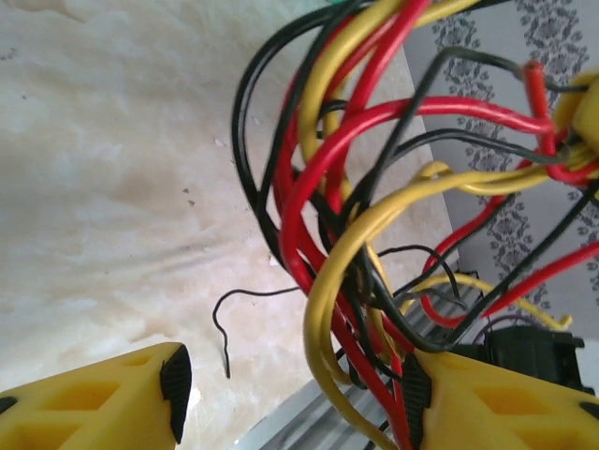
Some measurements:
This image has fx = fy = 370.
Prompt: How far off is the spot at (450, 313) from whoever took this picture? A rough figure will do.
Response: Roughly 556 mm.

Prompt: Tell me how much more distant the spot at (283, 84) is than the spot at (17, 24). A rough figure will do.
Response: Roughly 163 mm.

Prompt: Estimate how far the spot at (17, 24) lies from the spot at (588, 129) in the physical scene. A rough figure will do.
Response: Roughly 246 mm.

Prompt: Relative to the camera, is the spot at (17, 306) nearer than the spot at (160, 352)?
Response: Nope.

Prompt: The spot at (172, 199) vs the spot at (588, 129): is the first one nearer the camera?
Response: Nope.

